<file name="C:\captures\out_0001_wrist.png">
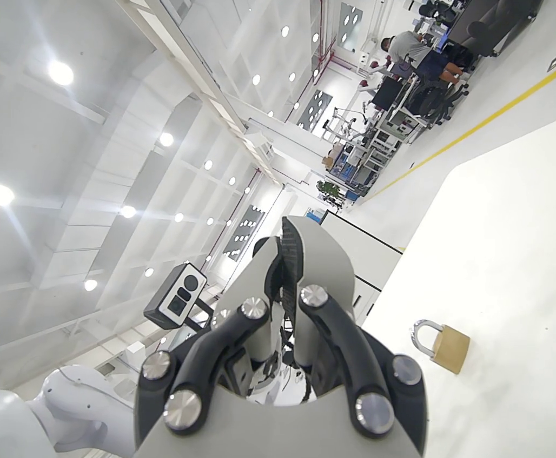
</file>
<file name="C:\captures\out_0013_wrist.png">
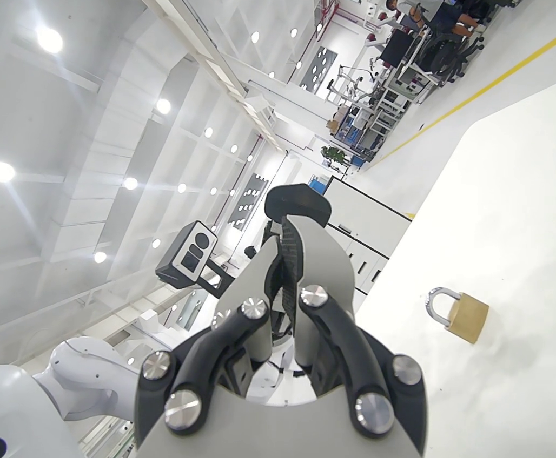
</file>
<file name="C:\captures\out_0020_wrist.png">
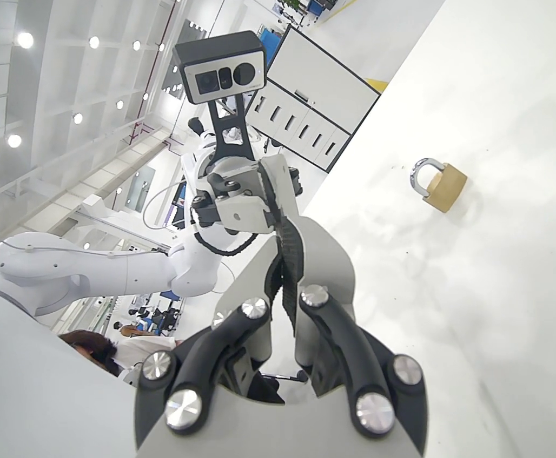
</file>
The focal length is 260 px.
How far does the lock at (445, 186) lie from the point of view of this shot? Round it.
1 ft.

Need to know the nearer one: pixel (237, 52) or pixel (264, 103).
Pixel (237, 52).

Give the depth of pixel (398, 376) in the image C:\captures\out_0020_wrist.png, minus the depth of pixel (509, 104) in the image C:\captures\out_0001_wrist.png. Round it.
-7 ft.

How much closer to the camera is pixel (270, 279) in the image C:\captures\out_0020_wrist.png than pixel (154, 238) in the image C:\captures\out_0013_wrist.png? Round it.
17 ft.

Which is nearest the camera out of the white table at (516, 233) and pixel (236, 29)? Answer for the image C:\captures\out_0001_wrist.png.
The white table at (516, 233).

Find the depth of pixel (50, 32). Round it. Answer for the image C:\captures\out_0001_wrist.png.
7 ft.

